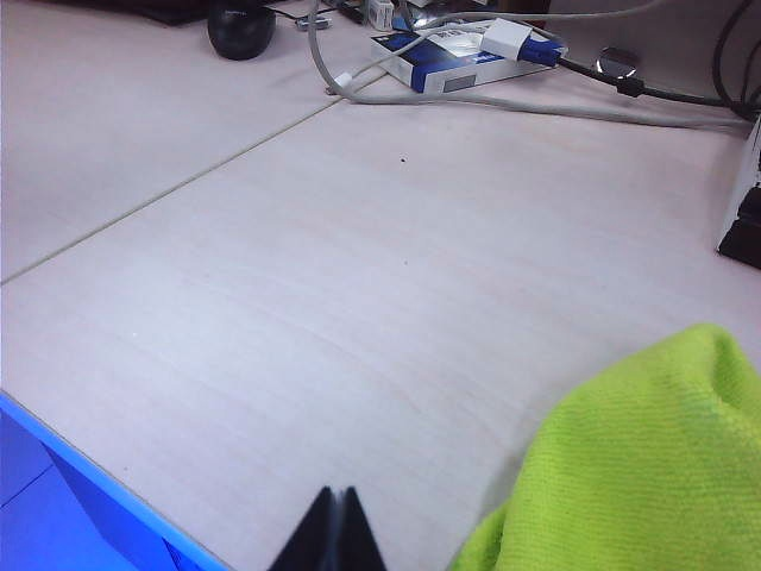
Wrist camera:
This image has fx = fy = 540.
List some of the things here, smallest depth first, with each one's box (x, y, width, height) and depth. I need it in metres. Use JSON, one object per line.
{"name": "lime green cloth", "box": [452, 325, 309, 246], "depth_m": 0.165}
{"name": "black cable", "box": [712, 0, 43, 120], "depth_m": 0.507}
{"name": "blue and white box", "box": [372, 29, 176, 65], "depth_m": 0.512}
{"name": "black computer mouse", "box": [208, 0, 68, 61], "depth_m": 0.515}
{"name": "black cable", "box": [558, 57, 171, 50], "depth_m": 0.517}

